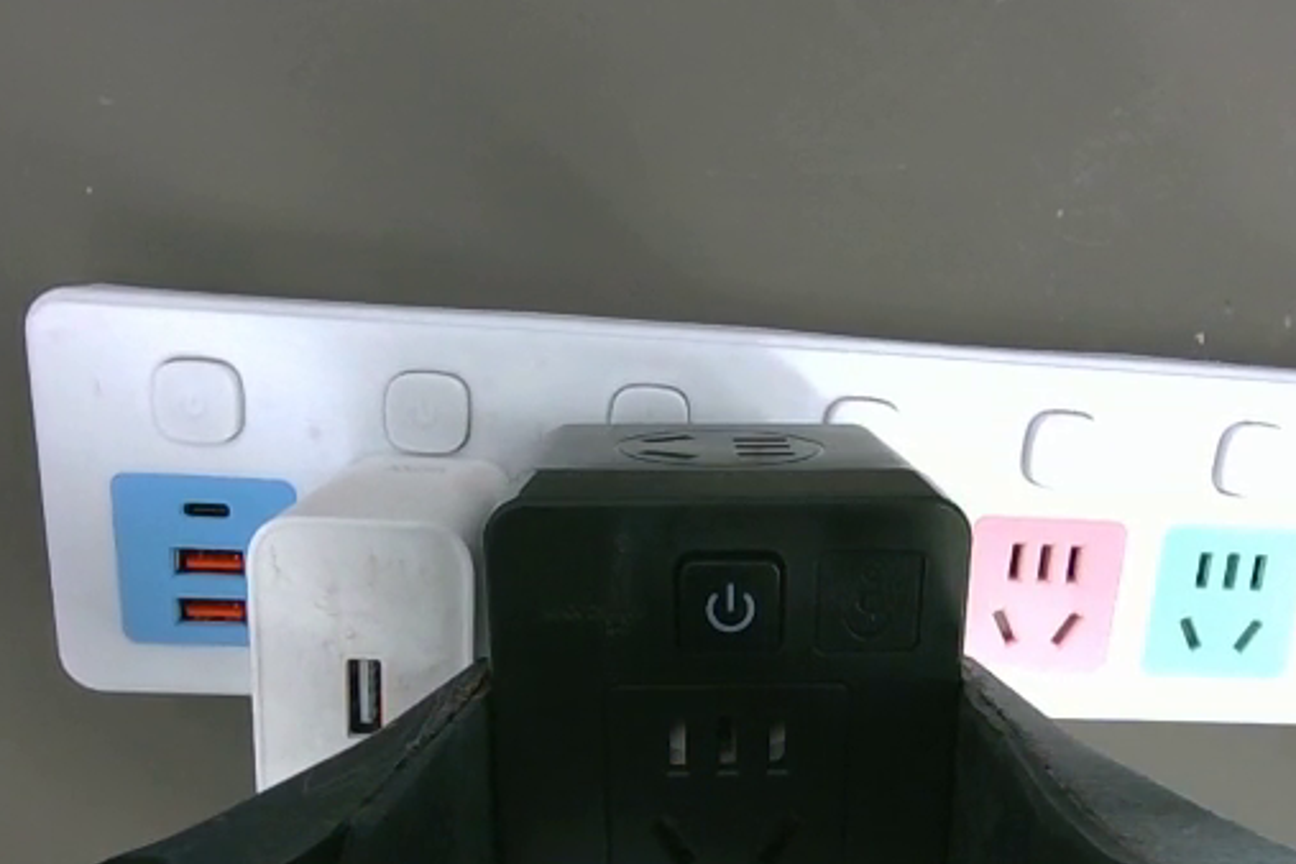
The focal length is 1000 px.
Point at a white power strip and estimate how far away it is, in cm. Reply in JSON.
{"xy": [1212, 543], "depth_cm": 21.1}
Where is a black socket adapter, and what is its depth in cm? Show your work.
Position in the image: (724, 604)
Endpoints: (494, 676), (959, 676)
Size in pixels = 959 − 494 = 465 px
Actual size ≈ 5.7 cm
Distance = focal length × actual size ÷ size in pixels = 1000 × 5.7 ÷ 465 = 12.3 cm
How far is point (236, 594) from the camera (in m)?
0.194
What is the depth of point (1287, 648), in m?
0.218
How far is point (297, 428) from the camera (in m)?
0.187
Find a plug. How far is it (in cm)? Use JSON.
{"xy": [361, 586], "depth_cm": 14.2}
